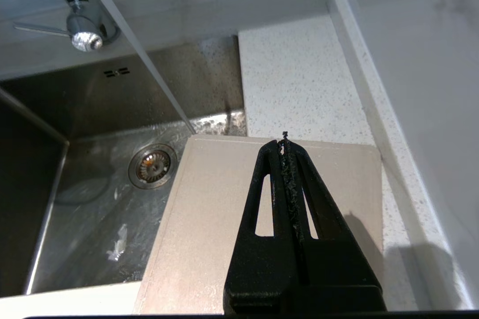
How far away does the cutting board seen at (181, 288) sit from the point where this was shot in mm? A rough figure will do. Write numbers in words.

three hundred five millimetres

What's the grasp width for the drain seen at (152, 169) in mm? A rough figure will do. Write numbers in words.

one hundred thirteen millimetres

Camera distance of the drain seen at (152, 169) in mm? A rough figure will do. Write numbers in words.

six hundred thirty-five millimetres

